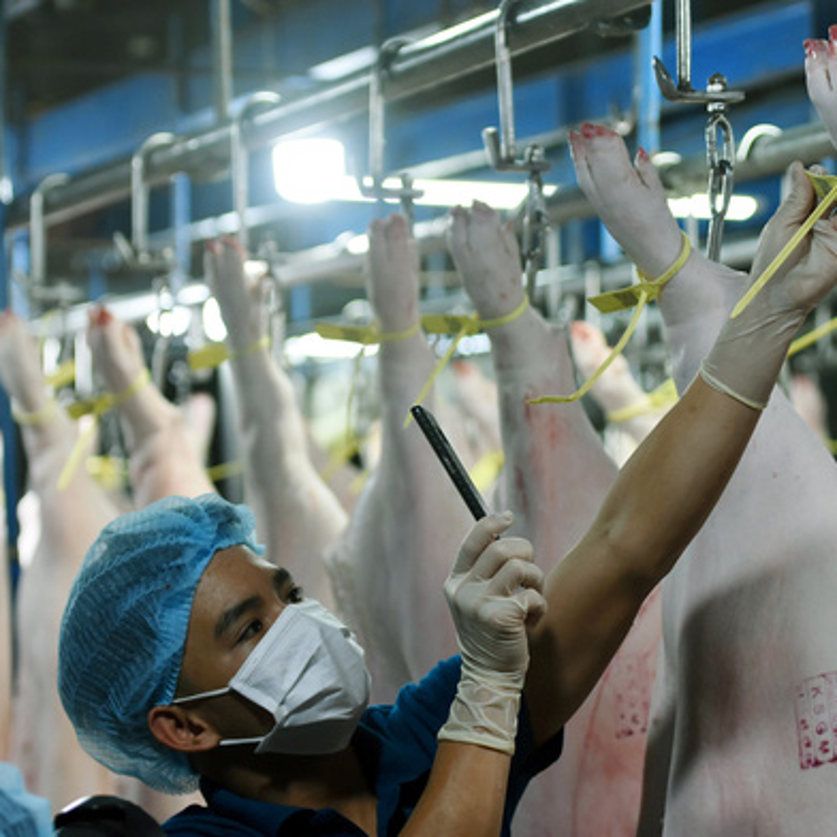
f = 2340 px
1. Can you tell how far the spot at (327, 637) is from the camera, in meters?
2.065 m.
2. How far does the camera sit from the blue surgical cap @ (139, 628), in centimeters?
205.0 cm.
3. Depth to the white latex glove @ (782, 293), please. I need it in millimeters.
1911 mm.
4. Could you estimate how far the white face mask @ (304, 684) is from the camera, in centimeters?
202.6 cm.
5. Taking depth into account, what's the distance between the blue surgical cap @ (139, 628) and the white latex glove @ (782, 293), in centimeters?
63.8 cm.
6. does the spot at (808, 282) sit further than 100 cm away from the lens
Yes.
